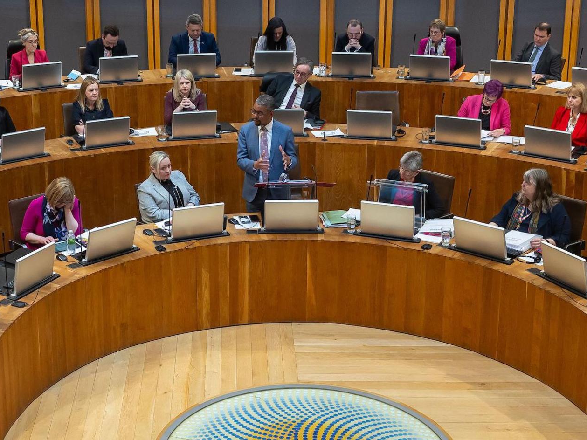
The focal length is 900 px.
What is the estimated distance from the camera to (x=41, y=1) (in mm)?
11189

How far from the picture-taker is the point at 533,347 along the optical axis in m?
5.45

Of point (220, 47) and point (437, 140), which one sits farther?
point (220, 47)

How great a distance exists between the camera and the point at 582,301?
5.12 meters

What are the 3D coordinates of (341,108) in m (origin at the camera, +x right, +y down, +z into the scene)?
(0.48, -1.14, 9.18)

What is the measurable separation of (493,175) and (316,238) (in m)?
2.06

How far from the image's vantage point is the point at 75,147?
738 centimetres

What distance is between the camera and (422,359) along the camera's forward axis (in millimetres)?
5742

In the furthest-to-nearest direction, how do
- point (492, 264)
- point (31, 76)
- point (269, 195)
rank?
point (31, 76)
point (269, 195)
point (492, 264)

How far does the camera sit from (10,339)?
15.7 feet

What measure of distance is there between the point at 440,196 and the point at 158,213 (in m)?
2.07

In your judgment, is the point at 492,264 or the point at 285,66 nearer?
the point at 492,264

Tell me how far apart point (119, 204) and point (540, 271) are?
3657mm

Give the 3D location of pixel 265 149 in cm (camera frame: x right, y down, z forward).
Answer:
(-21, -52, 672)

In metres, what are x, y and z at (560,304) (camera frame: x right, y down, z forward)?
(1.53, 0.48, 5.19)

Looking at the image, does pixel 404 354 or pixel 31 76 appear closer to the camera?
pixel 404 354

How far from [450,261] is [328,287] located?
871 mm

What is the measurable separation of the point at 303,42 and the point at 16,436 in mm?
8113

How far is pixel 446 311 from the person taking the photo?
587 centimetres

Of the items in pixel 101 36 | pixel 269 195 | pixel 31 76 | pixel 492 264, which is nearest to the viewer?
pixel 492 264

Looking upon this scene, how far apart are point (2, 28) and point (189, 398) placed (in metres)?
7.46

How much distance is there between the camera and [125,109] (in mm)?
8855

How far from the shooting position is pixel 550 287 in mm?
5281
